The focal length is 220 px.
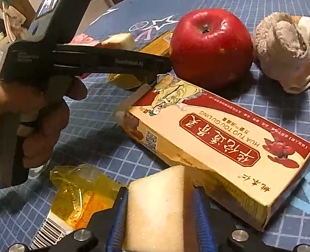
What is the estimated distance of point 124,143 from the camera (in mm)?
207

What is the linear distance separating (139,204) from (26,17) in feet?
5.22

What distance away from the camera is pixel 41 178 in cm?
21.4

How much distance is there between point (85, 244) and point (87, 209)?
2.34 inches

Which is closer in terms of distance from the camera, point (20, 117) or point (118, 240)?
point (118, 240)

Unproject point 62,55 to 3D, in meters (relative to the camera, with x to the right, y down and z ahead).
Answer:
(-0.061, -0.047, 0.134)

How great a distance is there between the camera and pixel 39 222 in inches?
6.98

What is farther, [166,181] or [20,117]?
[20,117]

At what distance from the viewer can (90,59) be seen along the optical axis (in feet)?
0.47

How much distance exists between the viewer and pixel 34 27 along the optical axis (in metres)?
0.16

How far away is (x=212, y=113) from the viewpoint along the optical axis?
0.486ft

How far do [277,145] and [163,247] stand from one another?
84mm

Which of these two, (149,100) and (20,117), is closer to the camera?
(20,117)

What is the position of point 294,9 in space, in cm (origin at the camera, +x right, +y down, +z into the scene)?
(22.7, -19.5, 27.7)

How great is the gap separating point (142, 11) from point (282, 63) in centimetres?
42.5

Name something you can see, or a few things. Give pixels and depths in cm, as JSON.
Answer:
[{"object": "crinkled yellow wrapper", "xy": [78, 194], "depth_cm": 13.4}, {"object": "white foam wedge", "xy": [158, 211], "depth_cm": 10.1}]

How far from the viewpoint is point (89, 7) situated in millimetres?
1601

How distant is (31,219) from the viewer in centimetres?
18.3
